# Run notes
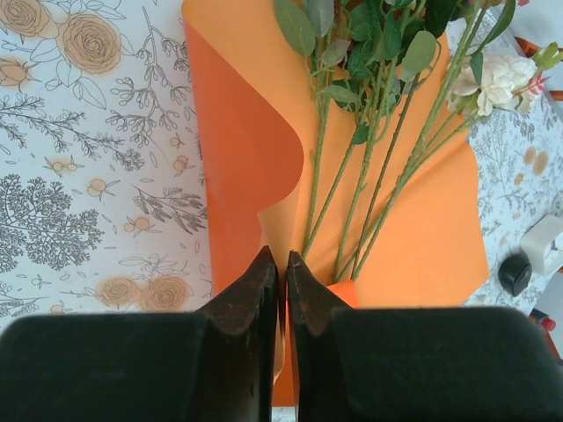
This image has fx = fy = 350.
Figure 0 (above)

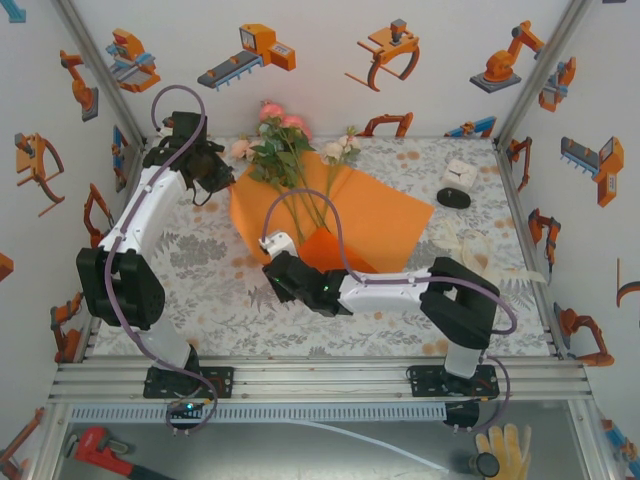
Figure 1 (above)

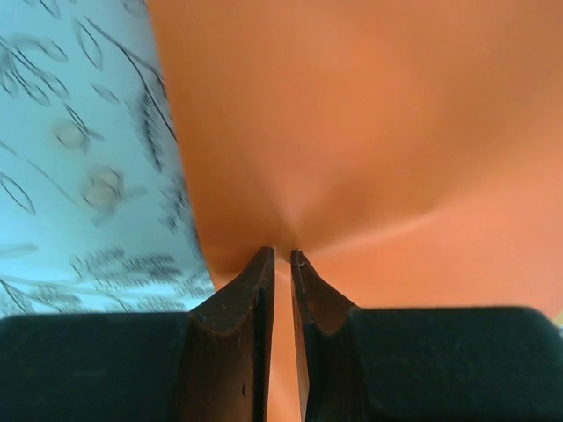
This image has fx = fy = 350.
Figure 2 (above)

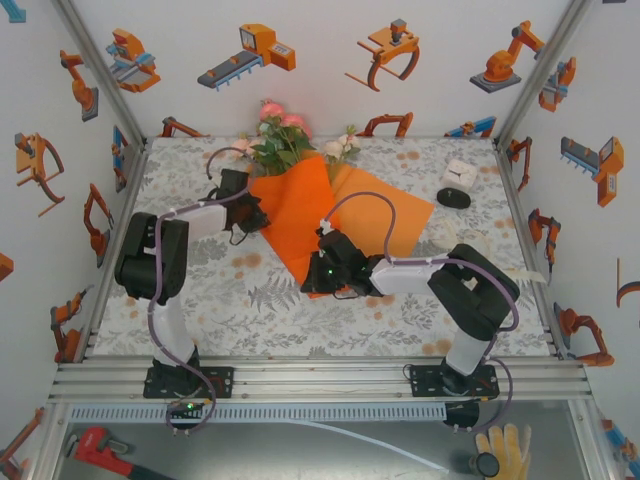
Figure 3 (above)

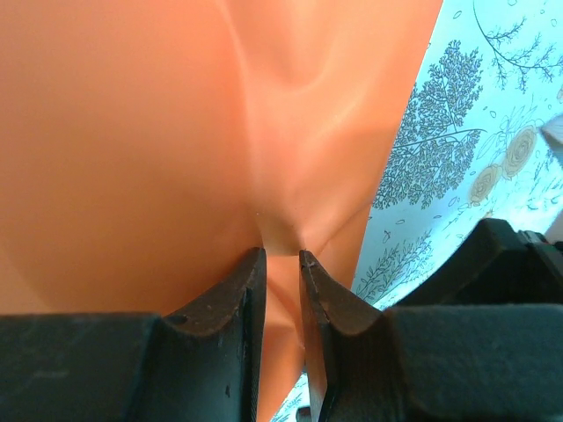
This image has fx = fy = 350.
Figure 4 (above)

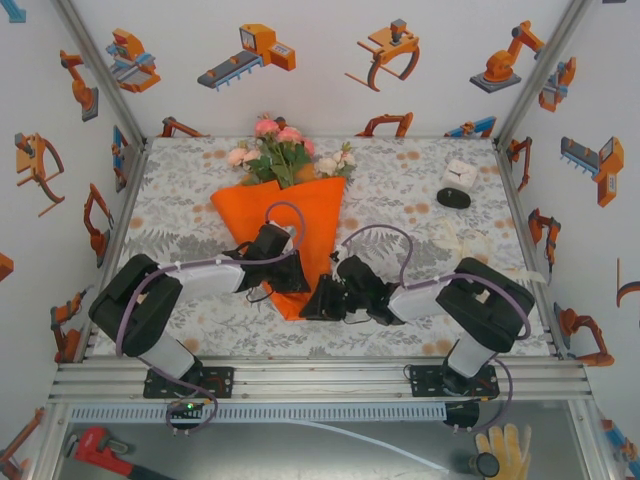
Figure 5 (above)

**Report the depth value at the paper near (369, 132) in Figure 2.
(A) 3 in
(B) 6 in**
(B) 6 in

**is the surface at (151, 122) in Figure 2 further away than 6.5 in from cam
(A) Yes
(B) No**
(B) No

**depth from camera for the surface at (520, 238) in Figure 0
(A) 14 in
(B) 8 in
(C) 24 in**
(C) 24 in

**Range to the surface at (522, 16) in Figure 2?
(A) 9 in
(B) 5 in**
(B) 5 in

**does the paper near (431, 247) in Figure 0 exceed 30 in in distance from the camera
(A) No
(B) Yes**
(A) No

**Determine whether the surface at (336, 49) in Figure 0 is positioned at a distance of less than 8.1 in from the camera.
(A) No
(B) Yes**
(A) No

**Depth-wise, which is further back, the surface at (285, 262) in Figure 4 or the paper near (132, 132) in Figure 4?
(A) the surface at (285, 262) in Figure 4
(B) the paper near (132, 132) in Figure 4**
(A) the surface at (285, 262) in Figure 4

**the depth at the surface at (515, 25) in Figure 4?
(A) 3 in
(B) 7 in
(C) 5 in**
(B) 7 in

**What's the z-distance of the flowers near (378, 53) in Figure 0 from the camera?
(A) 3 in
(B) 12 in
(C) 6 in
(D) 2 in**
(B) 12 in

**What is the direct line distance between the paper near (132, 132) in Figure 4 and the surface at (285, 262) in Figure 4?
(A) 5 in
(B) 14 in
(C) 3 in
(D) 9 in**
(C) 3 in

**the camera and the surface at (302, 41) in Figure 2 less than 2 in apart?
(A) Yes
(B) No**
(B) No

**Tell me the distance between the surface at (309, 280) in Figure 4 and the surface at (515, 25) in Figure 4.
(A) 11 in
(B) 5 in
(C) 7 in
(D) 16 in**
(C) 7 in

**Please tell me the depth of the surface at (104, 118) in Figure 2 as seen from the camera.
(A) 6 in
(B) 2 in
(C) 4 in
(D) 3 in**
(C) 4 in

